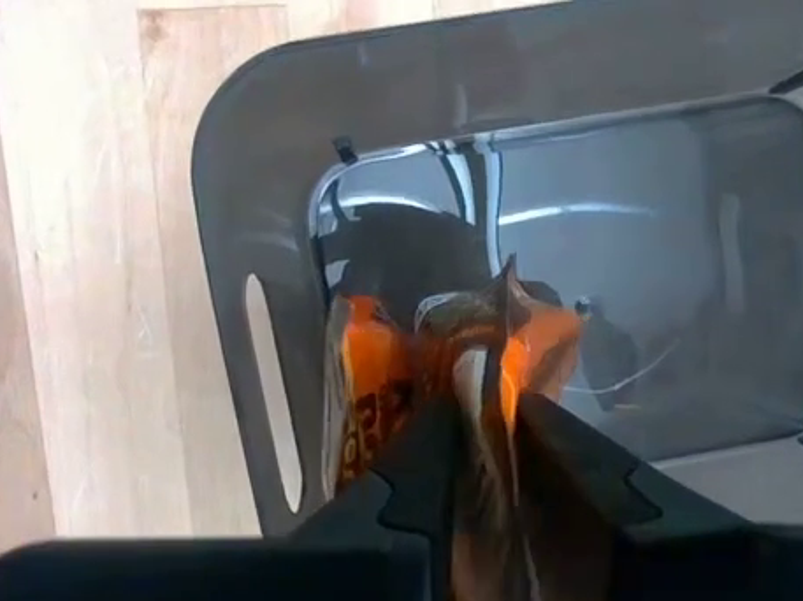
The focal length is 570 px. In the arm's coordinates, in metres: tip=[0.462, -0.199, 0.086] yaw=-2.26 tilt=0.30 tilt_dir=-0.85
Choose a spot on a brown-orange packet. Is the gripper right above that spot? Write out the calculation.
Brown-orange packet: pixel (438, 378)
Where the gripper would land: (475, 413)
Error right in the picture ≈ -0.008 m
Error up in the picture ≈ 0.008 m
Picture right, in the arm's axes = (cos(yaw), sin(yaw)) = (cos(-2.26), sin(-2.26)) = (-0.636, -0.772)
Picture up, in the arm's axes = (-sin(yaw), cos(yaw)) = (0.772, -0.636)
Move = error right × picture right + error up × picture up = -0.008 × (-0.636, -0.772) + 0.008 × (0.772, -0.636) = (0.011, 0.001) m
New position = tip + move = (0.462, -0.199) + (0.011, 0.001) = (0.473, -0.198) m
Length of the move = √(0.011² + 0.001²) = 0.011 m
Lined up (within 0.02 m)? 0.011 < 0.02, so yes
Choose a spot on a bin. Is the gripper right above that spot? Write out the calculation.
Bin: pixel (649, 231)
Where the gripper would land: (475, 413)
Error right in the picture ≈ 0.071 m
Error up in the picture ≈ 0.044 m
Picture right, in the arm's axes = (cos(yaw), sin(yaw)) = (cos(-2.26), sin(-2.26)) = (-0.636, -0.772)
Picture up, in the arm's axes = (-sin(yaw), cos(yaw)) = (0.772, -0.636)
Move = error right × picture right + error up × picture up = 0.071 × (-0.636, -0.772) + 0.044 × (0.772, -0.636) = (-0.011, -0.083) m
New position = tip + move = (0.462, -0.199) + (-0.011, -0.083) = (0.451, -0.282) m
Length of the move = √((-0.011)² + (-0.083)²) = 0.084 m
Lined up (within 0.02 m)? 0.084 ≥ 0.02, so no
